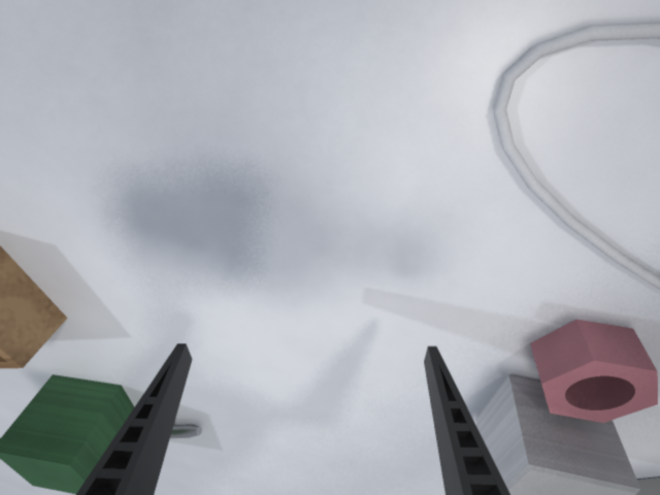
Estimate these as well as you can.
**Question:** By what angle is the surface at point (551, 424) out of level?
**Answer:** 90°

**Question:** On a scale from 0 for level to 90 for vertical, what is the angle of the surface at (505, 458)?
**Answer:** 90°

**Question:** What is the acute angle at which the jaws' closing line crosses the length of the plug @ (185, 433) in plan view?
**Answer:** 21°

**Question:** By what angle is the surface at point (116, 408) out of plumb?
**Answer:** 0°

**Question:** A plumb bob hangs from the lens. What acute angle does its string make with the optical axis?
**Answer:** 40°

